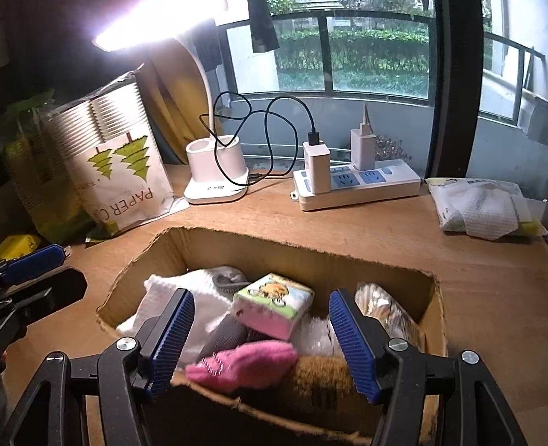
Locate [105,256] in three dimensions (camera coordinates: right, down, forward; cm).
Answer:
(-24.9, 5.0, 33.0)

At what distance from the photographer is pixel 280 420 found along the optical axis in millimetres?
113

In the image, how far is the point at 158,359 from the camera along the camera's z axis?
7.1 centimetres

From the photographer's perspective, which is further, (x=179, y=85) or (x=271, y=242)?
(x=179, y=85)

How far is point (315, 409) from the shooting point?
144 mm

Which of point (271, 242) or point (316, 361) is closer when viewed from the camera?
point (316, 361)

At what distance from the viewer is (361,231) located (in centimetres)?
32.0

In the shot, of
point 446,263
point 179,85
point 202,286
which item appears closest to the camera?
point 202,286

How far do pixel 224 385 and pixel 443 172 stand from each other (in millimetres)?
494

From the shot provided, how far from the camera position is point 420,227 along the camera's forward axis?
31.0 centimetres

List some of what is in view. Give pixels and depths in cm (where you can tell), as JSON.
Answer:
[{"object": "tissue pack", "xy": [273, 304], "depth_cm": 17.8}, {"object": "white cloth", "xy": [164, 293]}, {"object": "power strip", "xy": [356, 189], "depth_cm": 34.9}, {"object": "grey sock", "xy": [224, 334], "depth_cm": 18.7}, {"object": "pink plush", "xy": [243, 364], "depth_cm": 14.4}, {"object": "lit desk lamp", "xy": [214, 176], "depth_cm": 41.7}]

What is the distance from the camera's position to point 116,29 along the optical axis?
7.29 inches

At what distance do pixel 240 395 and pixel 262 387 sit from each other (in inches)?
0.79

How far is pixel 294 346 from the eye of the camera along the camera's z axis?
0.178 m

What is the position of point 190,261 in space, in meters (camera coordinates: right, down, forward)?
(-0.093, 0.043, 0.283)

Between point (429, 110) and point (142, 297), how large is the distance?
575 millimetres

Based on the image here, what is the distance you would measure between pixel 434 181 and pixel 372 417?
0.344 metres

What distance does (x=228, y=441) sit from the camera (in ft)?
0.500
